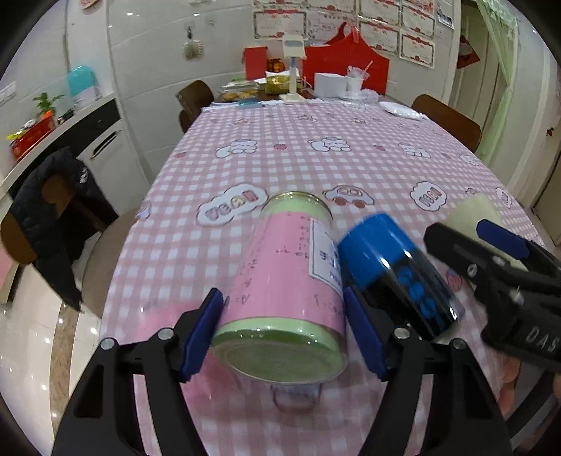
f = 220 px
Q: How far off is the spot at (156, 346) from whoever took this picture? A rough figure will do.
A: ~6 cm
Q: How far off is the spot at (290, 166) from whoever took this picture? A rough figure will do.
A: ~33 cm
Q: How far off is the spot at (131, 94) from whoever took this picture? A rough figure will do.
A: ~83 cm
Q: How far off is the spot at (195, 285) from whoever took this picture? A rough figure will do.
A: ~19 cm
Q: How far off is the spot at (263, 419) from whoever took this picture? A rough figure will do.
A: ~12 cm
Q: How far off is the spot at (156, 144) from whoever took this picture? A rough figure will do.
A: ~111 cm
